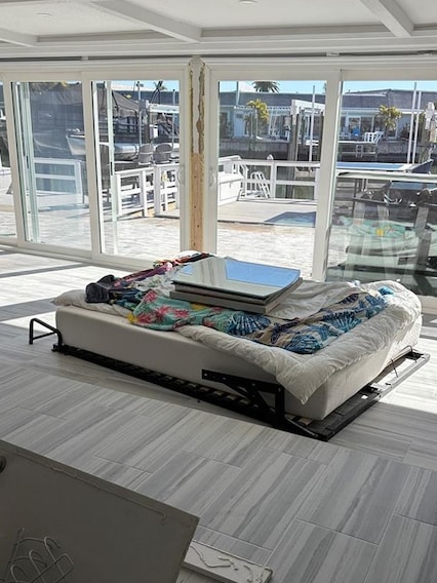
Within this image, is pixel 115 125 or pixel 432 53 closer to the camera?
pixel 432 53

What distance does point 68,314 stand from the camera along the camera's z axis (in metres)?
4.03

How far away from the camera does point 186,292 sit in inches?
158

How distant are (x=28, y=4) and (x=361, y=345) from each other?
117 inches

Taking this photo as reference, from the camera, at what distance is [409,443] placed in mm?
2923

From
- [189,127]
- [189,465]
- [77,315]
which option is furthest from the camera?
[189,127]

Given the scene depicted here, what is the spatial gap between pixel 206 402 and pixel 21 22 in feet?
12.0

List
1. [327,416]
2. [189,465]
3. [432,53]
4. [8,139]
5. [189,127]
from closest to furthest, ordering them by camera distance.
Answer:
[189,465], [327,416], [432,53], [189,127], [8,139]

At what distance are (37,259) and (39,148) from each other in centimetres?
125

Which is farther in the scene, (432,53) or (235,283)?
(432,53)

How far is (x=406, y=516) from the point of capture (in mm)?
1963

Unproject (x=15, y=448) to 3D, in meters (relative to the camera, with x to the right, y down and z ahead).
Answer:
(-0.42, 0.32, 1.25)

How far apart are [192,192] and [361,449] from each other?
3.81 m

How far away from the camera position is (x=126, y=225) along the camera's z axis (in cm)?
667

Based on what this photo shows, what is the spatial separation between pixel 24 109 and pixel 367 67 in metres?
3.89

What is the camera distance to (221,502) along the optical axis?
204 cm

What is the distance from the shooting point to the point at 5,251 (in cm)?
729

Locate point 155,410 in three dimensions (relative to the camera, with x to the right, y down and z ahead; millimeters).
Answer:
(-289, 544, 2770)

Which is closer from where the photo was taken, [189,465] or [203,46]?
[189,465]

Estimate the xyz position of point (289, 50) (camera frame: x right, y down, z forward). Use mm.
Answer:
(605, -2025, 5318)

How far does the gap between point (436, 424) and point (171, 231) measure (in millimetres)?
3942

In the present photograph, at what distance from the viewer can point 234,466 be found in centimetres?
228

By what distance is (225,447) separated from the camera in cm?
244
